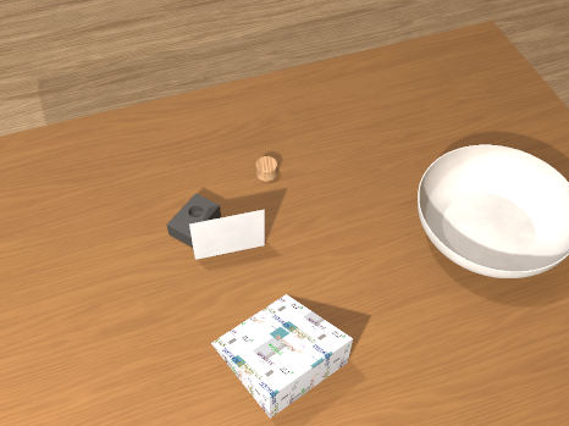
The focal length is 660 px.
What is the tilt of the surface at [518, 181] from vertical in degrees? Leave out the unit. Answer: 49
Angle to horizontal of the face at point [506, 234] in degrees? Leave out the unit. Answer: 0
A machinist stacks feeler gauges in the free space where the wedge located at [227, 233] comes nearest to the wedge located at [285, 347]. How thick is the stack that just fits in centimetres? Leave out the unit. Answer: 8.1
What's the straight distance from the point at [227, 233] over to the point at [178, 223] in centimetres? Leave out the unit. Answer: 7.5
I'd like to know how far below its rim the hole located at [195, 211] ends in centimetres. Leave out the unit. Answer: 0.9
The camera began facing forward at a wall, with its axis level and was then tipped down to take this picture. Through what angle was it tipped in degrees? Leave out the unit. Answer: 51
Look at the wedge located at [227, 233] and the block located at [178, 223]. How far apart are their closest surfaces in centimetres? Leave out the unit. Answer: 0.6
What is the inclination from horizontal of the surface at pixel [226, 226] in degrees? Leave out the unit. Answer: 90
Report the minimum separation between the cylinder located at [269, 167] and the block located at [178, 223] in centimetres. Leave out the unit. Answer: 8.5
